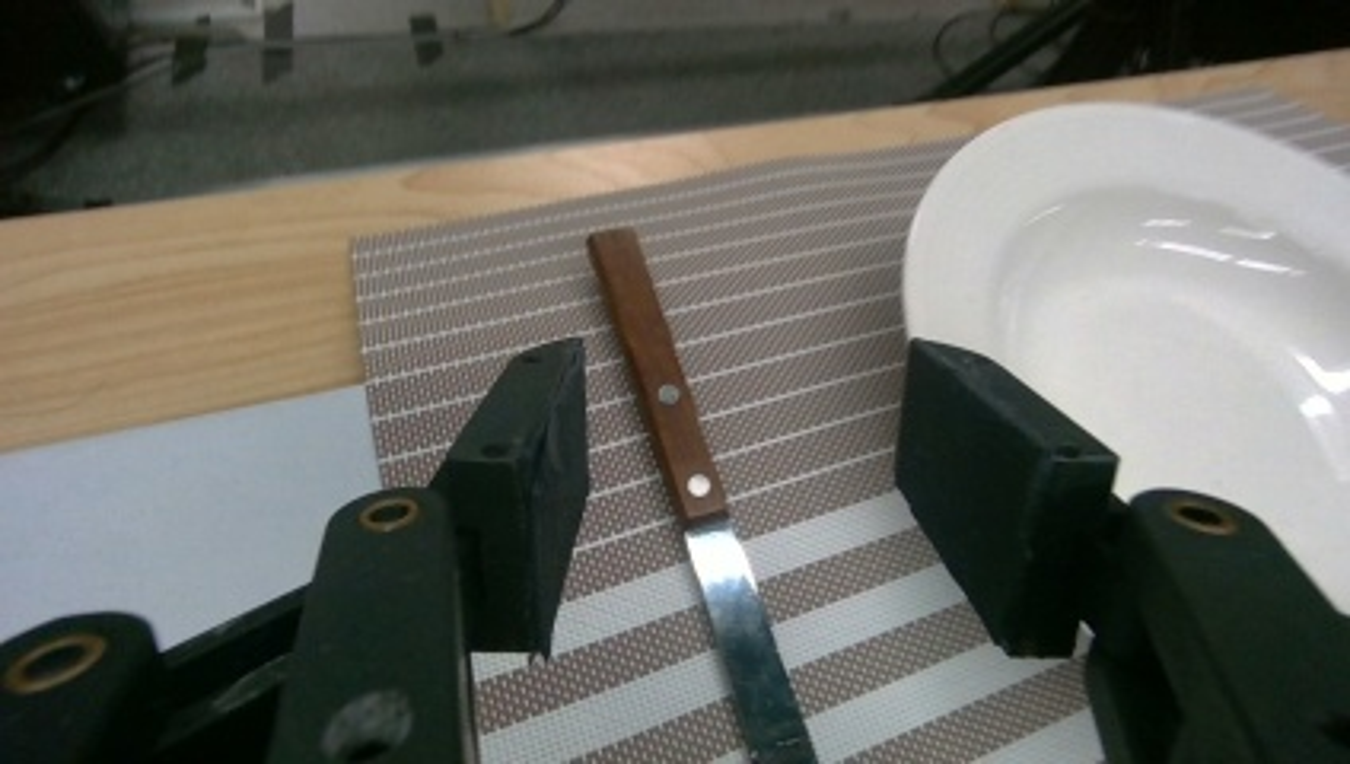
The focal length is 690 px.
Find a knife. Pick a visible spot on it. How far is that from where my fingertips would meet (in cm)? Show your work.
Where the fingertips would meet: at (734, 428), depth ≈ 11.4 cm
Knife: at (756, 689), depth ≈ 16.6 cm
Forward = object depth − fingertip depth = 16.6 − 11.4 = 5.2 cm
Right of the fingertips ≈ 1.0 cm
Down from the fingertips ≈ 6.7 cm
Total distance = √(forward² + right² + down²) = √(5.2² + 1.0² + 6.7²) = 8.5 cm
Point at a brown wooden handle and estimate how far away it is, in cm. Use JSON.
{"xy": [663, 389], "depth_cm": 19.5}
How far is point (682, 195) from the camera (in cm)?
26.6
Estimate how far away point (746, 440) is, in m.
0.20
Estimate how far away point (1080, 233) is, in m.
0.24
